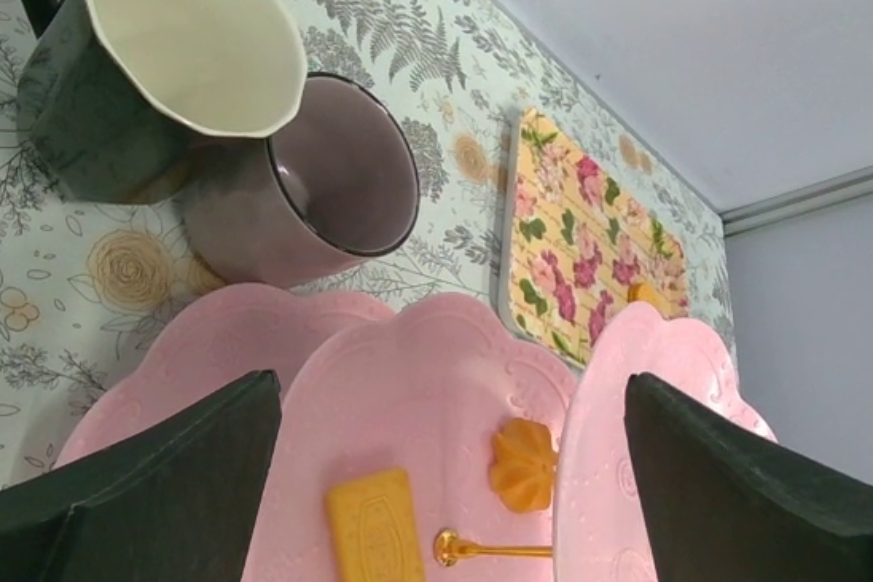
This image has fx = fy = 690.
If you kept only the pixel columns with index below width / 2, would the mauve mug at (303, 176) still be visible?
yes
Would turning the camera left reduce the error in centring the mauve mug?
yes
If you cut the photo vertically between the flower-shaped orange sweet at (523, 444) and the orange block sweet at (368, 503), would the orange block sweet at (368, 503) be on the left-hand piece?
yes
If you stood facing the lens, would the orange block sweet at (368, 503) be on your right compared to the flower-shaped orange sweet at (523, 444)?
yes
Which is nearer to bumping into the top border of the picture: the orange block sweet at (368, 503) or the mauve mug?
the mauve mug
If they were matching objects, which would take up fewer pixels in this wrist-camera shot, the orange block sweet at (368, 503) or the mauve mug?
the mauve mug
